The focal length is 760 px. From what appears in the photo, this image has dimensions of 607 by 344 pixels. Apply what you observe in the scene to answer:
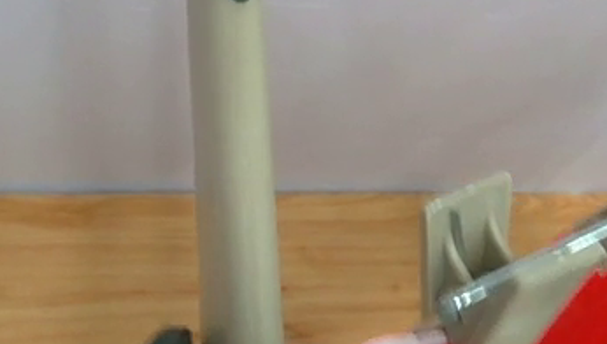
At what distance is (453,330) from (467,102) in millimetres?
498

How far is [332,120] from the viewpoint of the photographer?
621 millimetres

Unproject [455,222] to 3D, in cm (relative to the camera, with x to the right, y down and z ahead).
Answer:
(3.0, 1.0, 15.4)

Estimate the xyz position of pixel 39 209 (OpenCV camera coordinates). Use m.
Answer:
(-0.224, 0.031, 0.625)

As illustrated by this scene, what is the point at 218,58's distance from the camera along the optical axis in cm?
14.3

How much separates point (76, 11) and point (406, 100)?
26.7cm

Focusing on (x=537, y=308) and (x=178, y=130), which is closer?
(x=537, y=308)

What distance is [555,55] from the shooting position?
1.966 ft

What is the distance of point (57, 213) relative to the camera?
629 millimetres

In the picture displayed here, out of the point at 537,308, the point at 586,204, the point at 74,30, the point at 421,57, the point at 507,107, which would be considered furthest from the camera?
the point at 586,204

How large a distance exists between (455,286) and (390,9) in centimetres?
39.2

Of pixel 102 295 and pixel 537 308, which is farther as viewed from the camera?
pixel 102 295

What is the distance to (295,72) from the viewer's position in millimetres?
561

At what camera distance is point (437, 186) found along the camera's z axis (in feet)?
2.461

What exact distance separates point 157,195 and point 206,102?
21.06 inches

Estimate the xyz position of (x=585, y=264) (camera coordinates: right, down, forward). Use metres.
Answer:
(0.054, 0.018, 0.150)

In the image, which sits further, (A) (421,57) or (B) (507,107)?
(B) (507,107)

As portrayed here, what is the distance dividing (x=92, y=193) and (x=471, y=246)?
0.539 m

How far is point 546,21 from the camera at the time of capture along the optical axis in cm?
56.1

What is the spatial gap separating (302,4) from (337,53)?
0.199 ft

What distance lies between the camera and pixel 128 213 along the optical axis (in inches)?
25.55

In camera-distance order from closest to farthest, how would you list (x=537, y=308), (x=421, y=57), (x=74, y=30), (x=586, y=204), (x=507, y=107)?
1. (x=537, y=308)
2. (x=74, y=30)
3. (x=421, y=57)
4. (x=507, y=107)
5. (x=586, y=204)

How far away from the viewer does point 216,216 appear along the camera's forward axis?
137mm
